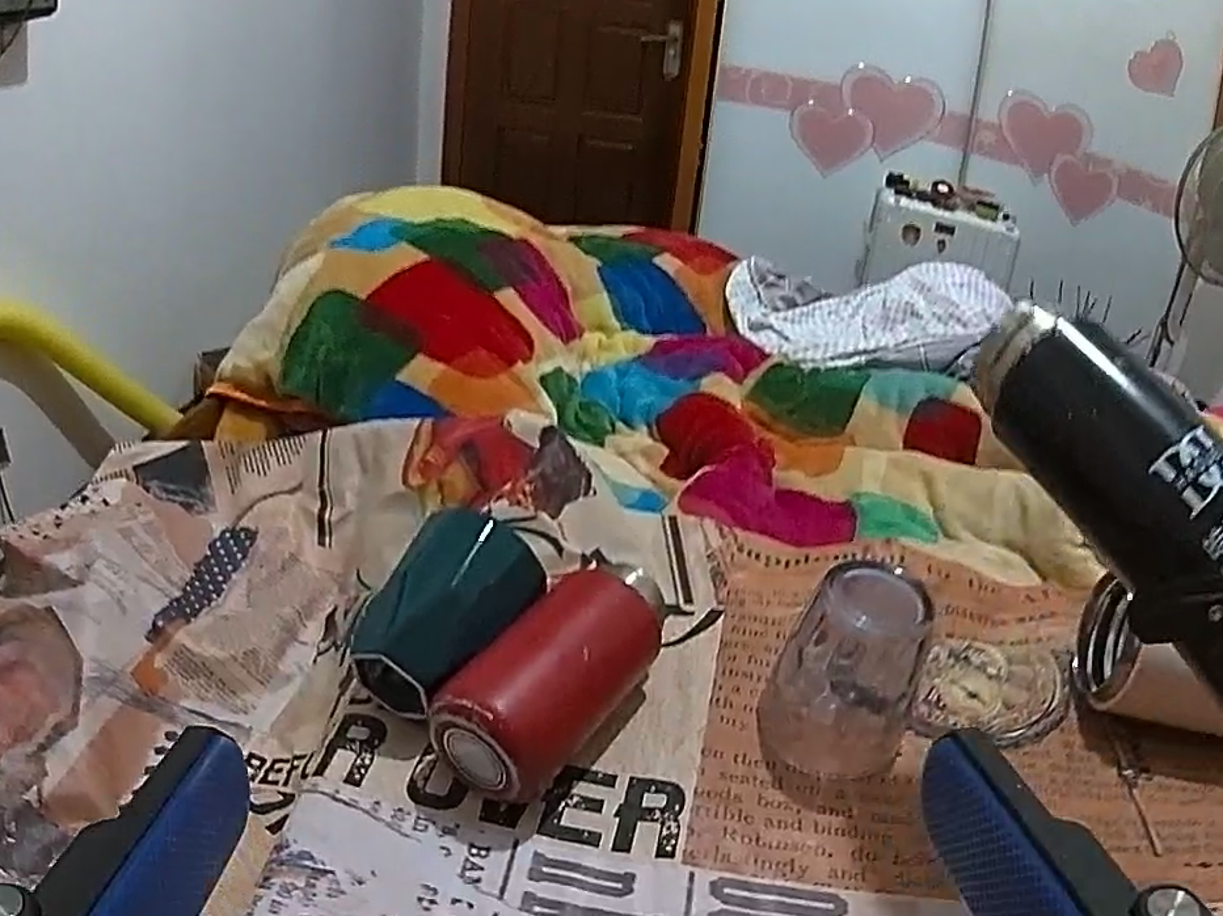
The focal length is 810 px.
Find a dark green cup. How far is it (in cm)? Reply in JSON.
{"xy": [468, 575], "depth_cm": 36.1}
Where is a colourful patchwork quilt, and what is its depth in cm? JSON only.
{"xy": [462, 315], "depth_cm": 78.7}
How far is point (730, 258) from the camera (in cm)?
114.8
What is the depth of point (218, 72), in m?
1.470
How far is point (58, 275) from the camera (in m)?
1.164
